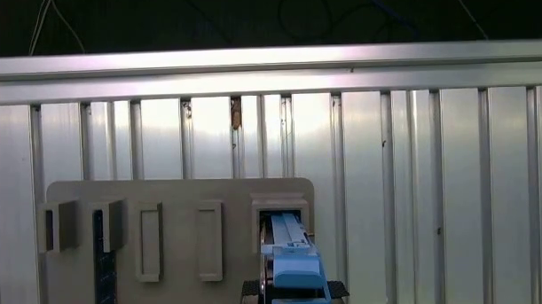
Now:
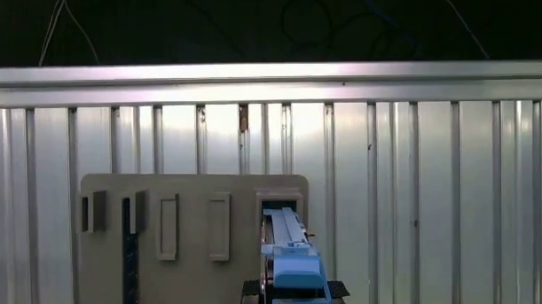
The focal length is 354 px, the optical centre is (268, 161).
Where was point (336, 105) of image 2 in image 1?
[344, 95]
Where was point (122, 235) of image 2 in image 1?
[94, 254]
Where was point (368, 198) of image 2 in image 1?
[384, 203]
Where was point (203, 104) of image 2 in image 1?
[189, 97]
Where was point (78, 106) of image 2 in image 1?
[42, 103]
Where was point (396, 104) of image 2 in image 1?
[413, 92]
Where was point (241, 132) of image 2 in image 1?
[234, 129]
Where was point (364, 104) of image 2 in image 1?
[376, 93]
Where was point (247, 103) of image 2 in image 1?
[239, 95]
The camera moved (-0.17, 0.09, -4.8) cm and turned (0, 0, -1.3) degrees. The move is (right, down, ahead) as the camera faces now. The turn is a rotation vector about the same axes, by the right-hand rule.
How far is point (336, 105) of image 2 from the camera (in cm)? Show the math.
Same point in image 1: (344, 95)
Lens distortion: small
Corrected for the turn = (344, 95) rotated by (0, 0, 1.3) degrees = (345, 97)
Shift in x = 345 - 336 = 9 px, too small to triangulate
Depth ~ 32.8 cm
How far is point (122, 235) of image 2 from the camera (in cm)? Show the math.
Same point in image 1: (94, 254)
Lens distortion: small
Corrected for the turn = (94, 254) rotated by (0, 0, 1.3) degrees = (92, 250)
Shift in x = 92 - 122 = -30 px
Pixels from centre = 92 - 268 = -176 px
Depth = (focal length * move right - pixels from centre * move ahead) / shift = (354 * (-0.17) - (-176) * (-4.8)) / (-30) = (-60.18 - 844.8) / (-30) = -904.98 / (-30) = 30.2 cm
